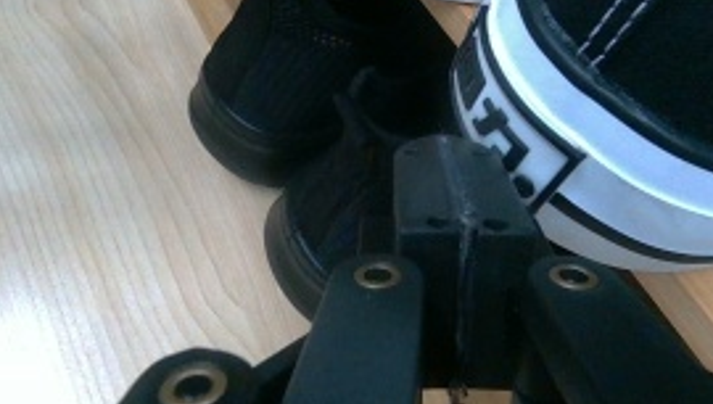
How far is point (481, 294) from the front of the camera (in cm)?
8.2

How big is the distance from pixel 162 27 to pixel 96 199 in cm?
12.4

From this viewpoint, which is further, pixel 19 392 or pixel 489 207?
pixel 19 392

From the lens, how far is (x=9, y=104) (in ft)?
1.031

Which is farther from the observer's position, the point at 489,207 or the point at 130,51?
the point at 130,51

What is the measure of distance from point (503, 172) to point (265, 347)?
0.204 metres

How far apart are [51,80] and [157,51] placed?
60mm

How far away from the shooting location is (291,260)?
0.252 m

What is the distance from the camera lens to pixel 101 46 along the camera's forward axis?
0.343 meters

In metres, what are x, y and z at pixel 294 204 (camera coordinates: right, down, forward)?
(-0.026, 0.001, 0.250)

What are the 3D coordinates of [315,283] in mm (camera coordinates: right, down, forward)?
(-17, 34, 247)

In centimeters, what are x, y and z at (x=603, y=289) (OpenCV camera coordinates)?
(3.1, 1.1, 7.0)

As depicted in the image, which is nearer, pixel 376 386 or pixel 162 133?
pixel 376 386

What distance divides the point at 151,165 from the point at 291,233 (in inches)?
4.18

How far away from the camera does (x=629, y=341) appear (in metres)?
0.061

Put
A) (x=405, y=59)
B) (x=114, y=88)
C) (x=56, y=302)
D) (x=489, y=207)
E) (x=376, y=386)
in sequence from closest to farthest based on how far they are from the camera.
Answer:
(x=376, y=386)
(x=489, y=207)
(x=405, y=59)
(x=56, y=302)
(x=114, y=88)

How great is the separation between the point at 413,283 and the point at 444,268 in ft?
0.034

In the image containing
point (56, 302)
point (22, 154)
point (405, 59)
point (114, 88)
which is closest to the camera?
point (405, 59)

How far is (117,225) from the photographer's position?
0.960 ft

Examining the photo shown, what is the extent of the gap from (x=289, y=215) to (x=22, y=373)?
0.428 feet

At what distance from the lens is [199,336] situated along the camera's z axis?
0.274m

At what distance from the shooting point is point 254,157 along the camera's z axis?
0.279m

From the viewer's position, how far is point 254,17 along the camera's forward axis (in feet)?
0.763
